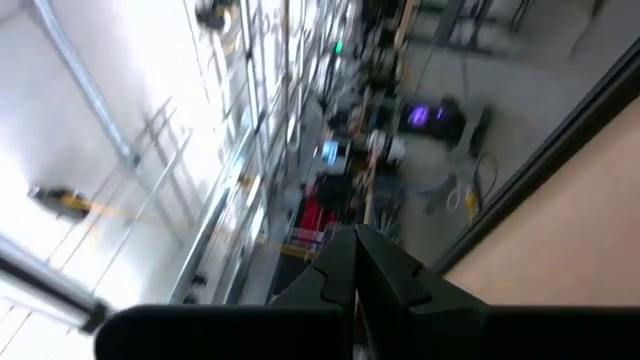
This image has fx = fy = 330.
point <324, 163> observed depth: 412.6 centimeters
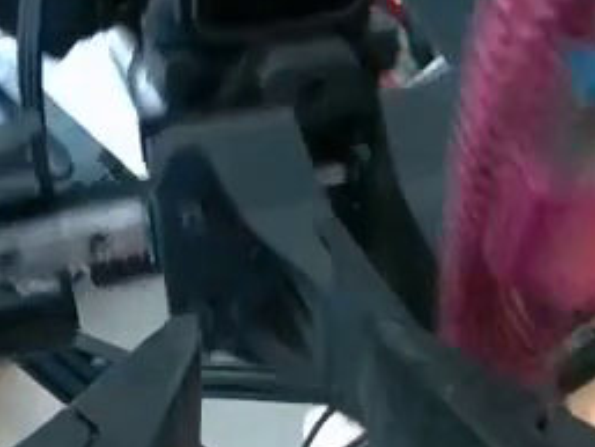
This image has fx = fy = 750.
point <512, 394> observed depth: 8.0 centimeters
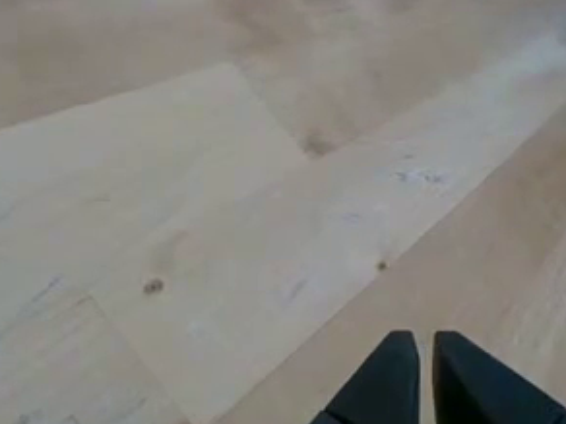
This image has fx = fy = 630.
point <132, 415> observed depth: 14.6 centimeters
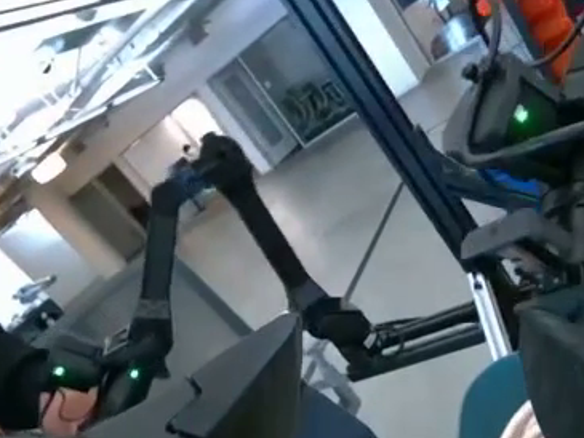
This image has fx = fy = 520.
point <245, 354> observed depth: 8.3 centimeters
